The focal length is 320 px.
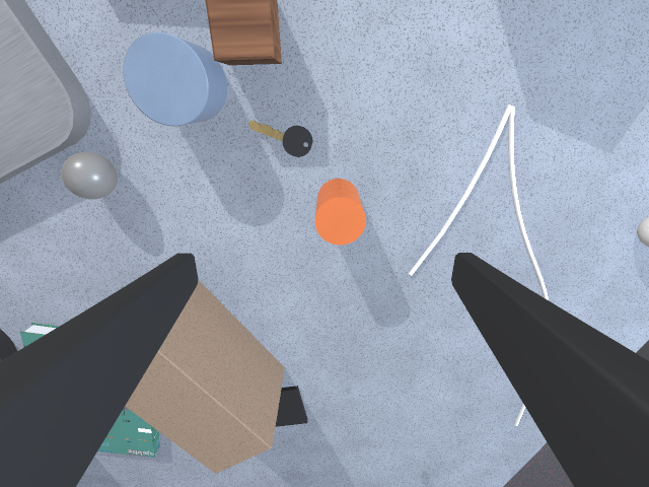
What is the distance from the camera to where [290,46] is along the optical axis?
8.75 inches

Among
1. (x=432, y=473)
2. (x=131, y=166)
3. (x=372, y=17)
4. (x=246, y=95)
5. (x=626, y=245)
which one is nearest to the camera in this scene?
(x=372, y=17)

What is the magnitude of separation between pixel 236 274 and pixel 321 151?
0.135m

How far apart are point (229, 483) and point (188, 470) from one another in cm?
5.8

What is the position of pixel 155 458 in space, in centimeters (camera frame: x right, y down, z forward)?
(-21.5, 27.3, 41.1)

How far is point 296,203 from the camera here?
0.269 m

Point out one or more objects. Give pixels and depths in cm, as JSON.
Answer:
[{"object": "cylinder", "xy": [339, 212], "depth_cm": 21.6}, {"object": "box", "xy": [211, 387], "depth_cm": 24.5}, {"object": "tile", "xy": [291, 408], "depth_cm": 36.3}, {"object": "ball", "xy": [89, 176], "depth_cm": 22.9}, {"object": "block", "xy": [244, 31], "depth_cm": 18.8}, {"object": "key", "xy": [287, 138], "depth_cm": 24.4}]

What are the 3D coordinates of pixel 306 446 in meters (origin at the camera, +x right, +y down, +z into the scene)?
(-0.022, 0.251, 0.399)

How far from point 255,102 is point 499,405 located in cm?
40.0

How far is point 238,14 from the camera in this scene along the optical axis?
184 mm

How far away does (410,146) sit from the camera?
9.80 inches

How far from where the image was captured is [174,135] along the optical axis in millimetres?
247

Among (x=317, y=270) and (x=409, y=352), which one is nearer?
(x=317, y=270)

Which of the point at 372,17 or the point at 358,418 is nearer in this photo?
the point at 372,17

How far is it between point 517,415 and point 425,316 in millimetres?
186

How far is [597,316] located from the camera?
1.026ft

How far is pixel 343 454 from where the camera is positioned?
1.324 ft

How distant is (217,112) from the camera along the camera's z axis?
23.5 centimetres
